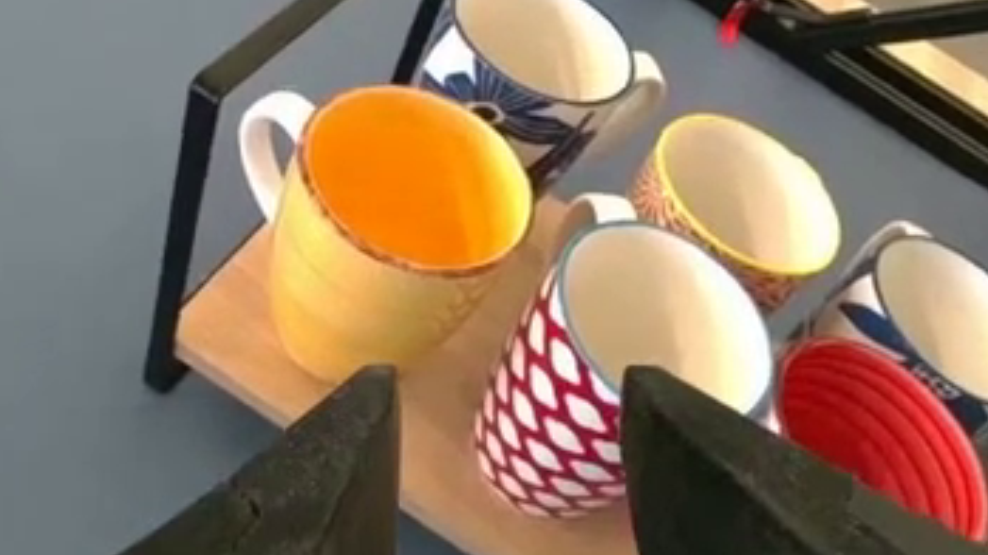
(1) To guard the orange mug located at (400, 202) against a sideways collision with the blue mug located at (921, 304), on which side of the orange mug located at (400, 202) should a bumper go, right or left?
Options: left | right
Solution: right
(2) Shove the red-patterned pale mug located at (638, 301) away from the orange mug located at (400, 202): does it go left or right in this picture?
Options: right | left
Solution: right
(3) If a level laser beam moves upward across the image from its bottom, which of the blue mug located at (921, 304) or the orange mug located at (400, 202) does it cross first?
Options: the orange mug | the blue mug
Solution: the blue mug
